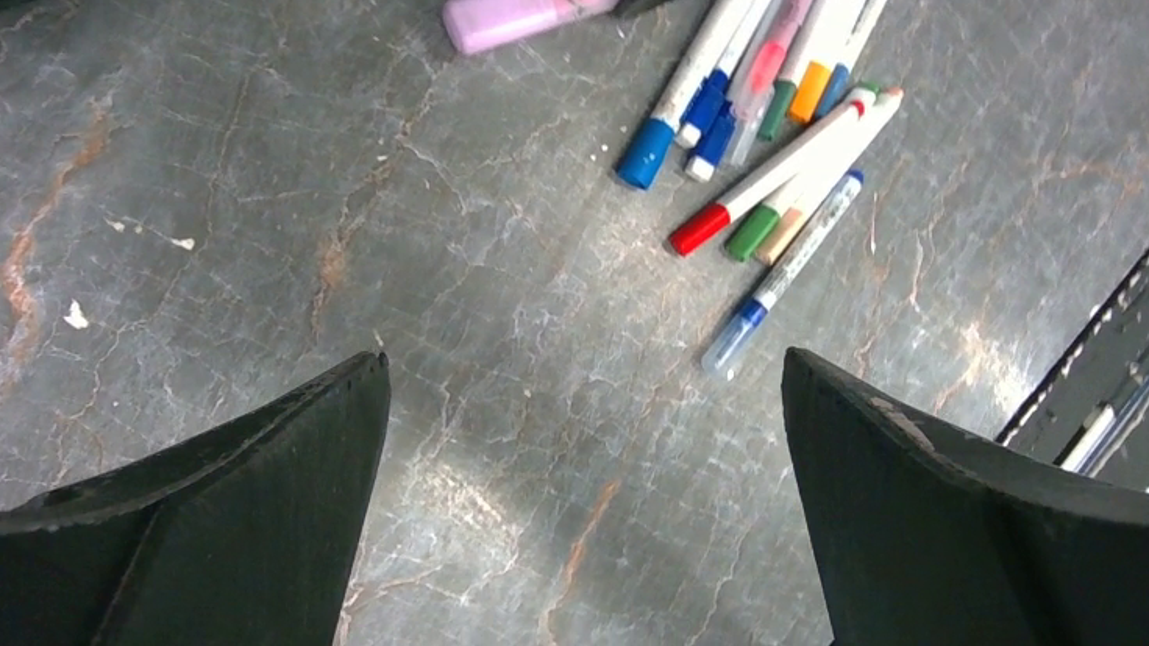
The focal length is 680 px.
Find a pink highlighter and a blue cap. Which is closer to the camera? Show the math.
Pink highlighter: pixel (505, 13), depth ≈ 28.3 cm
Blue cap: pixel (637, 167), depth ≈ 31.5 cm
Compare the depths: 28.3 < 31.5
Closer to the camera: pink highlighter
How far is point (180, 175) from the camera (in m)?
0.269
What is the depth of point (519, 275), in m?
0.313
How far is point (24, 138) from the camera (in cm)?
25.2
